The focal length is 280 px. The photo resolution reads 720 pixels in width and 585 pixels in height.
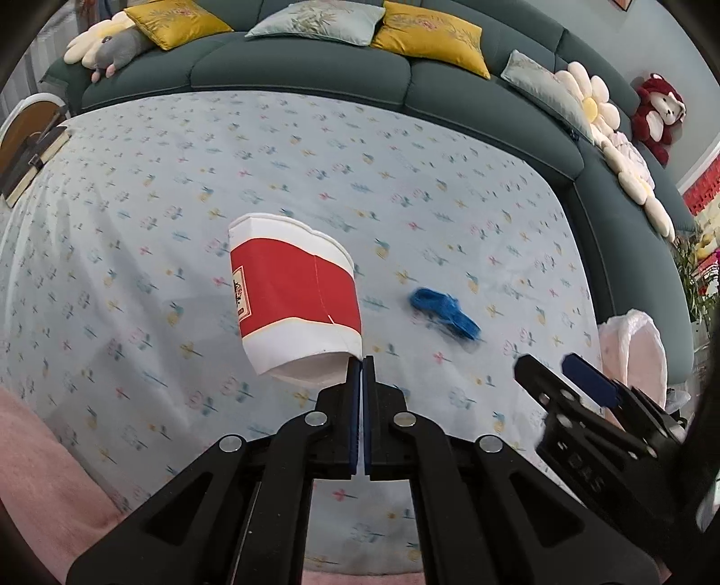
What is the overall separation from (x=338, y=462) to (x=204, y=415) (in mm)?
156

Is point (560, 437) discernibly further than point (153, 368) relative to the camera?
No

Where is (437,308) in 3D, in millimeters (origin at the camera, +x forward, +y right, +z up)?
(231, 65, -13)

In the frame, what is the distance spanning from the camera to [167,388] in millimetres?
166

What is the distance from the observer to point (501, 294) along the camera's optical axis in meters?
0.264

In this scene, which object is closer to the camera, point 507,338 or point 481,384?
point 481,384

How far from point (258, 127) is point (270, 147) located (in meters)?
0.058

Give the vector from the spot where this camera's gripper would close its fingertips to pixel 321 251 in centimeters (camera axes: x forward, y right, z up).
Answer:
(0.9, -2.0, 5.6)

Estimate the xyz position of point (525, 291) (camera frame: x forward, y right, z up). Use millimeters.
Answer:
(273, 184, 1)

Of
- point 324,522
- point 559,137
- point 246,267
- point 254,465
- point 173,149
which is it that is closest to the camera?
point 254,465

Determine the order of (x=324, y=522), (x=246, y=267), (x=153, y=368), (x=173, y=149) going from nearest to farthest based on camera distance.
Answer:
(x=246, y=267) < (x=324, y=522) < (x=153, y=368) < (x=173, y=149)

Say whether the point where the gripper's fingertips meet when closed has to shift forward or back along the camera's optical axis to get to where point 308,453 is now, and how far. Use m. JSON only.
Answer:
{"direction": "back", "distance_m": 0.065}

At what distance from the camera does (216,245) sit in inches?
8.92

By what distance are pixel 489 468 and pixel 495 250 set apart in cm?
27.9

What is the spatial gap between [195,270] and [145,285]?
5.3cm

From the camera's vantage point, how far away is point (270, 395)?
0.184 metres

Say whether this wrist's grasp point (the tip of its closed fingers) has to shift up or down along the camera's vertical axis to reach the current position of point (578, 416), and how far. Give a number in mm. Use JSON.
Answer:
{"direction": "down", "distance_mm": 23}

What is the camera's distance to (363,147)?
0.324 meters

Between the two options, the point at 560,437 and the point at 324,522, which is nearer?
the point at 560,437

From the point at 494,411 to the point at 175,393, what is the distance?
0.264 metres

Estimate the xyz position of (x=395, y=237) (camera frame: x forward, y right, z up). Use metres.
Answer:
(0.268, 0.034, 0.054)

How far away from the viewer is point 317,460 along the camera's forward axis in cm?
6.5

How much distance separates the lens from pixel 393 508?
0.532ft

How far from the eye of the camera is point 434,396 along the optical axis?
207 mm

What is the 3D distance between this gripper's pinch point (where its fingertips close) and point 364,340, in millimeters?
86

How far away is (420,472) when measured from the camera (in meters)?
0.057

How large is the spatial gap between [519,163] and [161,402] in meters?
0.595
